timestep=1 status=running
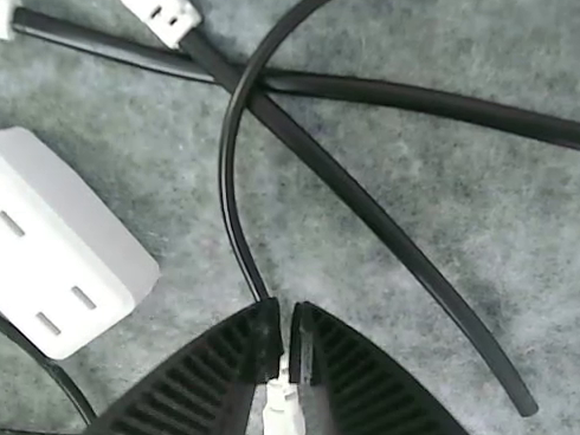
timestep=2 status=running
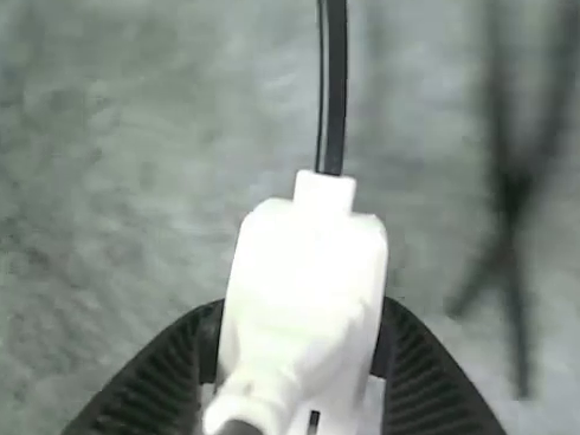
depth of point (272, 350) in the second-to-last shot 0.116 metres
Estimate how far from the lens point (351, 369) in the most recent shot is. 0.112 metres
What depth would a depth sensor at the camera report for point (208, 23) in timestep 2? 0.136 metres
